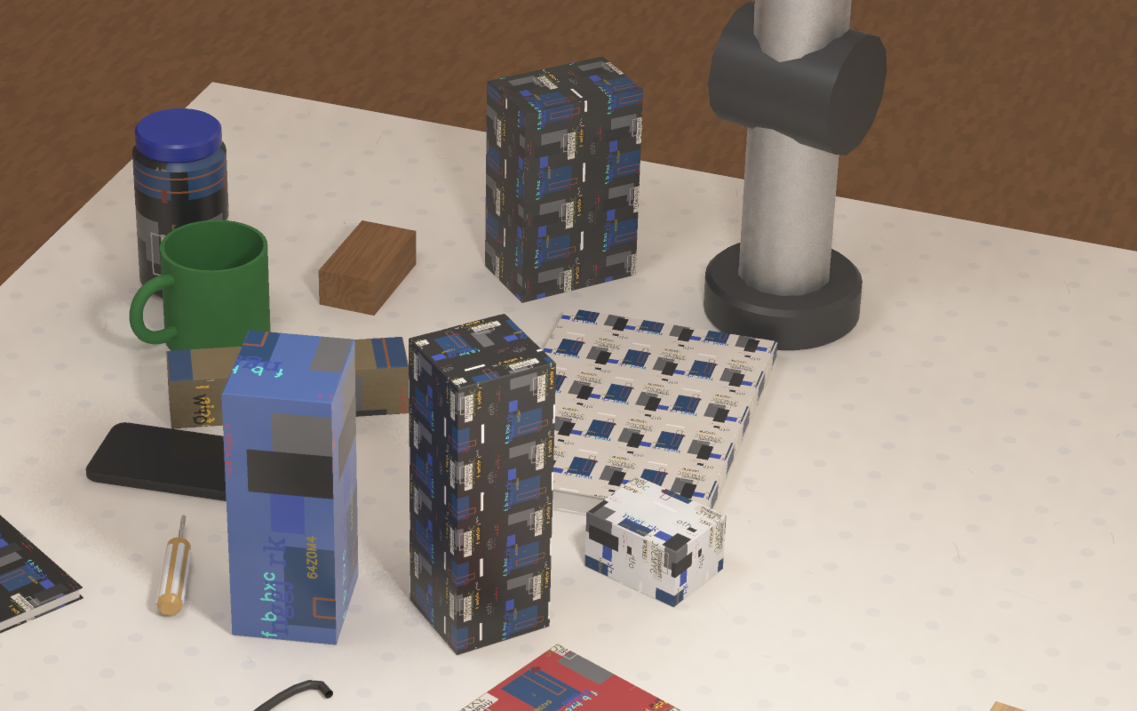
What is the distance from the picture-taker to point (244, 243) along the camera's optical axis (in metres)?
2.224

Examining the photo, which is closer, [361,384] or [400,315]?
[361,384]

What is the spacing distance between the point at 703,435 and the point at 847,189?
176.7cm

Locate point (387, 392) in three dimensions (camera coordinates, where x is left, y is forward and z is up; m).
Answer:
(0.129, 2.132, -0.026)

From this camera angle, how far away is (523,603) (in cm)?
190.9

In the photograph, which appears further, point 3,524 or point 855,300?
point 855,300

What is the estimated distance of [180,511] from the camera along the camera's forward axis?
2033 millimetres

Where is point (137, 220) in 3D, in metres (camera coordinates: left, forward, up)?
(0.326, 2.256, 0.102)

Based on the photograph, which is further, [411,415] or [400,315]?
[400,315]

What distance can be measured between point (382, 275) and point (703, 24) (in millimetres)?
2045

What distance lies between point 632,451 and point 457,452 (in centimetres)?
27.9

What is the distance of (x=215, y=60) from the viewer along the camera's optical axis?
4.099 m

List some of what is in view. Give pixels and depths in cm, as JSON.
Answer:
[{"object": "mug", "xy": [208, 287], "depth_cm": 216.3}]

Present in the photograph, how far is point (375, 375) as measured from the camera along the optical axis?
2.123 metres

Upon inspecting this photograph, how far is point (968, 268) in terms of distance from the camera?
2.344m

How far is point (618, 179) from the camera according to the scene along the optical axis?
2269 mm

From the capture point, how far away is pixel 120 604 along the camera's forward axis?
1.941 m

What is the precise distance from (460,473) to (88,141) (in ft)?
7.086
